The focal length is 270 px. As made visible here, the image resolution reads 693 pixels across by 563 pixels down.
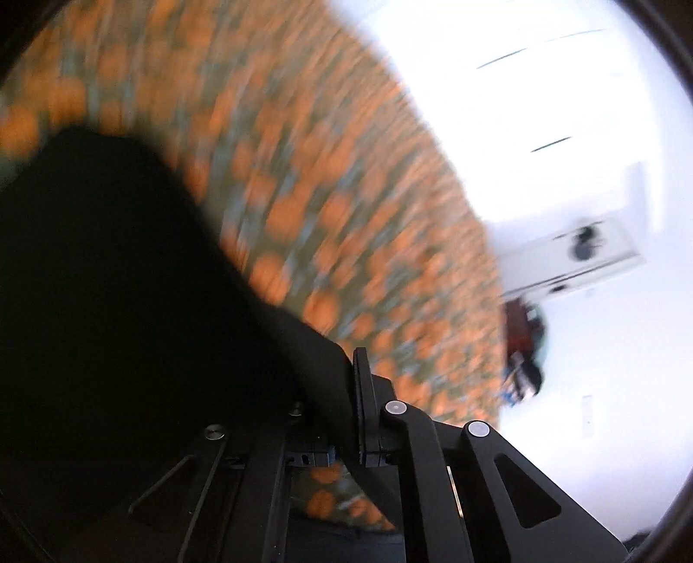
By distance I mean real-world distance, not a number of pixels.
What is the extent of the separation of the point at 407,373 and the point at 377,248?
0.192m

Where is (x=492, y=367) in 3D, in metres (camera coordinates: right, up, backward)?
(0.476, -0.258, -0.731)

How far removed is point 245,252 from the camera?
230mm

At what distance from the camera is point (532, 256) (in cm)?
233.1

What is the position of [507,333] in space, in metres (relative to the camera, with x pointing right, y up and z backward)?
(1.210, -0.342, -1.687)

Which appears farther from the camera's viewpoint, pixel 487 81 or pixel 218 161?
pixel 487 81

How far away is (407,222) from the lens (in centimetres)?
51.7

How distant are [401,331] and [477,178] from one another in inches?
87.35

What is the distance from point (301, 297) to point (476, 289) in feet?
2.297

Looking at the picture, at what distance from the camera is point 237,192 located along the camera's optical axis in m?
0.238

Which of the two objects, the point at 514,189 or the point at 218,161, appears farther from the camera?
the point at 514,189

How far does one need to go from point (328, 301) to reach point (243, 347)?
0.132m

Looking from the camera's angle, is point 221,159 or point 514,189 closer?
point 221,159

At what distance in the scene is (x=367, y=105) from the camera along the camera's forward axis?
0.602 metres

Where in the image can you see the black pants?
(130, 303)

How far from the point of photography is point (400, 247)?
45.7 centimetres

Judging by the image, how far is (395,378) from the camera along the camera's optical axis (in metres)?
0.344

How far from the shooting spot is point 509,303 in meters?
1.849
